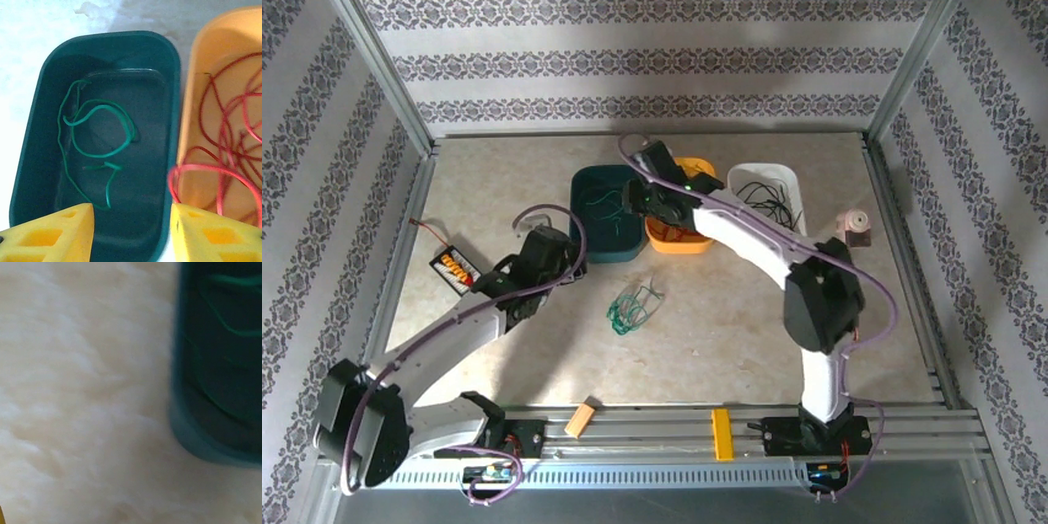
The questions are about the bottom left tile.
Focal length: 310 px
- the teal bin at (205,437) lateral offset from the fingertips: right: 0.037m
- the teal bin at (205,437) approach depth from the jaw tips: 0.082m
